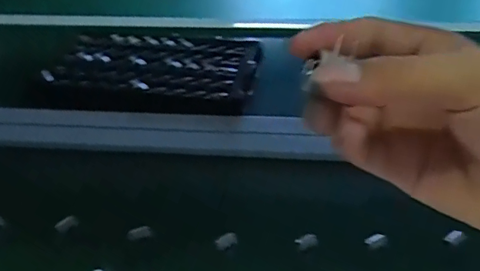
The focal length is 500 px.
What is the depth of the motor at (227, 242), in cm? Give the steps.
Opposite edges: (216, 246), (236, 236)
Actual size ≈ 2.6 cm
Size in the image = √((236 − 216)² + (246 − 236)²) = 22 px
Depth = focal length × actual size / size in the image = 500 × 2.6 / 22 = 59.1 cm
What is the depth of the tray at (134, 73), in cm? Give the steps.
Opposite edges: (40, 70), (255, 76)
Actual size ≈ 36.9 cm
Size in the image = √((255 − 40)² + (76 − 70)²) = 215 px
Depth = focal length × actual size / size in the image = 500 × 36.9 / 215 = 85.8 cm
